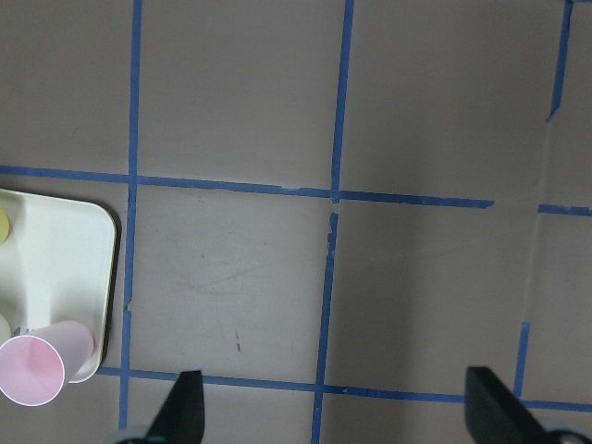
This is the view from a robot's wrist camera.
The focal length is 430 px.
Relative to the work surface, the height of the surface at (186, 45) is 0 cm.
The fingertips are 35 cm off the work surface.
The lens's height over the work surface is 51 cm.
